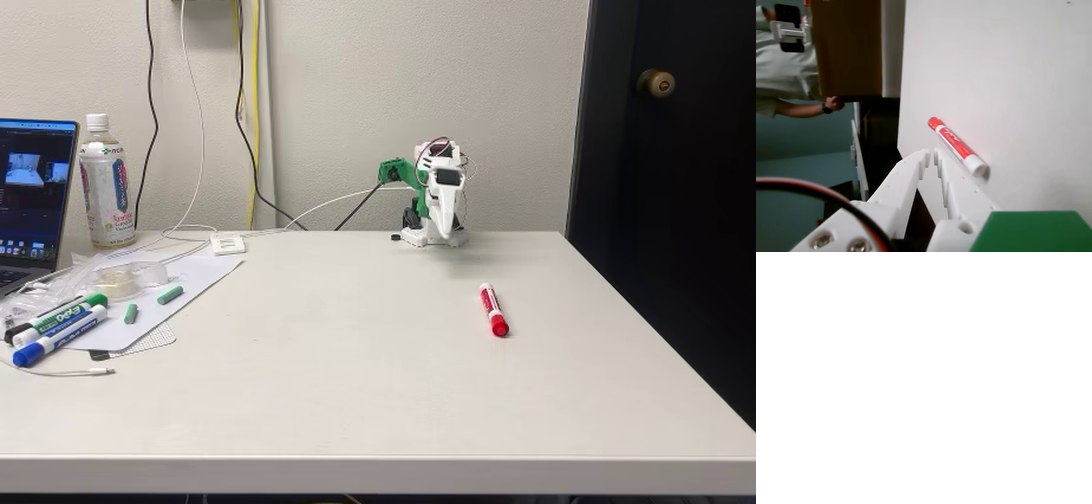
Pick the farther one: the point at (1090, 97) or the point at (800, 158).
A) the point at (1090, 97)
B) the point at (800, 158)
Answer: B
How far does the point at (1019, 47) lie from the point of view of this shot?
A) 25.0 centimeters
B) 8.9 centimeters
C) 14.9 centimeters
D) 5.3 centimeters
Answer: C
Is the point at (1041, 175) at a shallower depth than the point at (992, 116)?
A) No
B) Yes
Answer: B
Using depth, how far is the point at (972, 83) from the point at (987, 64)?
A) 19.5 centimeters
B) 5.3 centimeters
C) 2.7 centimeters
D) 10.1 centimeters
Answer: C
What's the spatial distance between the point at (992, 116) and the point at (1041, 175)?
A) 6.6 centimeters
B) 13.1 centimeters
C) 51.4 centimeters
D) 25.9 centimeters
Answer: A
Tell me if the point at (972, 83) is beyond 40 centimeters from the camera.
A) No
B) Yes
Answer: A
